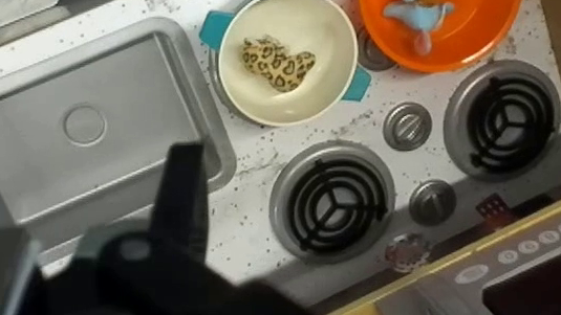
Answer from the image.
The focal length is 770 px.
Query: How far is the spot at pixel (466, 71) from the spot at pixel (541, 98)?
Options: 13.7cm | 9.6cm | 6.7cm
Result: 9.6cm
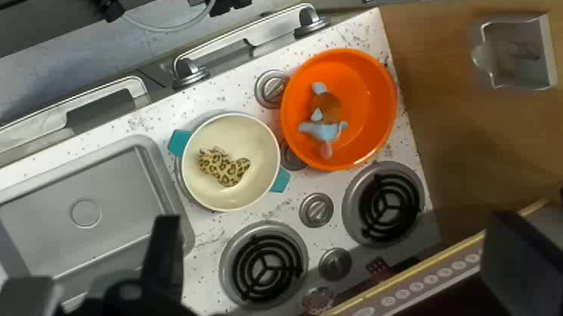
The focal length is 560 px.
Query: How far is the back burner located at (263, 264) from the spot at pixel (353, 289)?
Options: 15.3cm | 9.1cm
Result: 15.3cm
